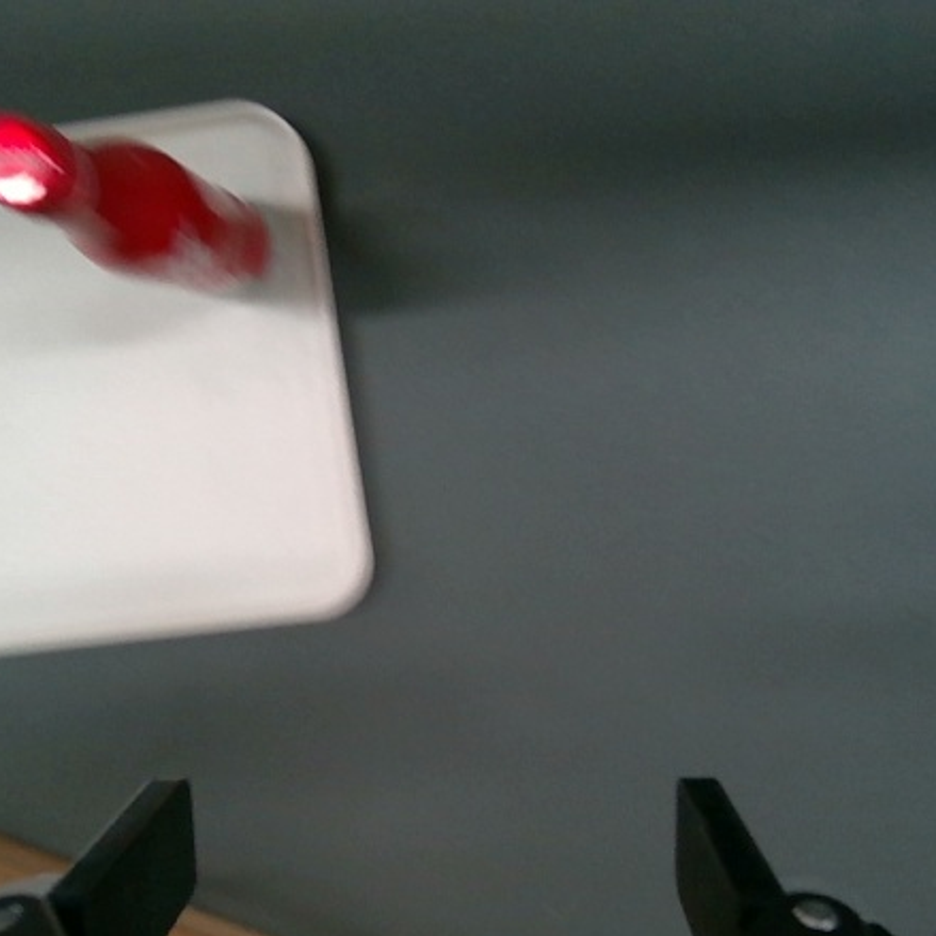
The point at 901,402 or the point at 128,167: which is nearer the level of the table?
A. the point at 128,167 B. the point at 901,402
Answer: B. the point at 901,402
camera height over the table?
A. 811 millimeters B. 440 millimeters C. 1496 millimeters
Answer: B. 440 millimeters
